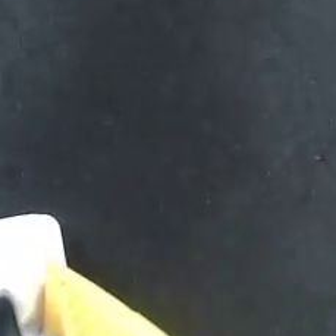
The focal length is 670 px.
**Tell me how far into the scene point column 188, row 269 sits, measured from the camera. I need it in centimetres. Tell me briefly.**
Estimated at 18.5 cm.

**At what distance from the camera does point column 273, row 34 appear (centimetres)? Tell me briefly.**
That's 20.2 cm.

**Checking: how far is point column 40, row 74 from my camera right now (centimetres)? Tell me briefly.**
Point column 40, row 74 sits about 17.2 cm away.

